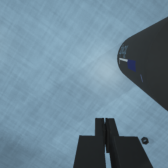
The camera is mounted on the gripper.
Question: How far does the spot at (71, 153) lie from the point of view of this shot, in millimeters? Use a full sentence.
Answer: Relative to the camera, the spot at (71, 153) sits at a depth of 220 mm.

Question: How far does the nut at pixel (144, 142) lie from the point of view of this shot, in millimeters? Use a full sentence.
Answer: Relative to the camera, the nut at pixel (144, 142) sits at a depth of 199 mm.

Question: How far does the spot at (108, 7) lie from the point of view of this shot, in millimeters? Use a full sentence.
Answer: Relative to the camera, the spot at (108, 7) sits at a depth of 166 mm.

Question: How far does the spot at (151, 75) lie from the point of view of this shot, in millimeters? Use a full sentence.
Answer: Relative to the camera, the spot at (151, 75) sits at a depth of 61 mm.

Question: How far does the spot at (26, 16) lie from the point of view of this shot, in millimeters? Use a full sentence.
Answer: Relative to the camera, the spot at (26, 16) sits at a depth of 180 mm.

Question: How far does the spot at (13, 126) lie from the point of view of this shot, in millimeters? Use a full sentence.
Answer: Relative to the camera, the spot at (13, 126) sits at a depth of 220 mm.

